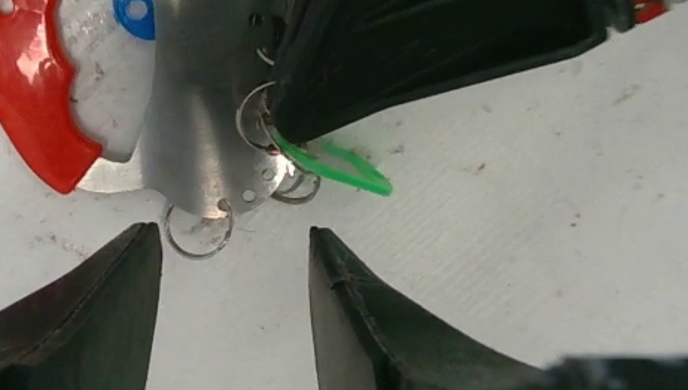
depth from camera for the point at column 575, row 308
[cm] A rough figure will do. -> Estimated at 27 cm.
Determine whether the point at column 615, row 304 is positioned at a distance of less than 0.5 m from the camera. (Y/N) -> Y
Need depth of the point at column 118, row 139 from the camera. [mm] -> 195 mm or so.
